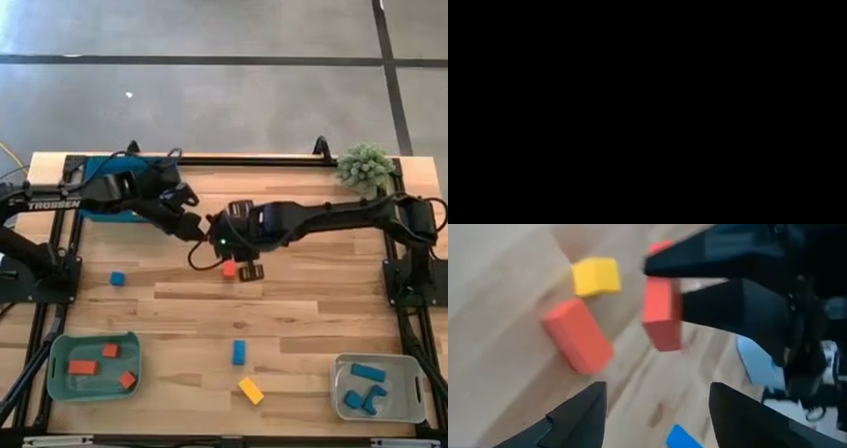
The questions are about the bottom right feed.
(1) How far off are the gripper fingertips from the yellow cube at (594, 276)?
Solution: 16.8cm
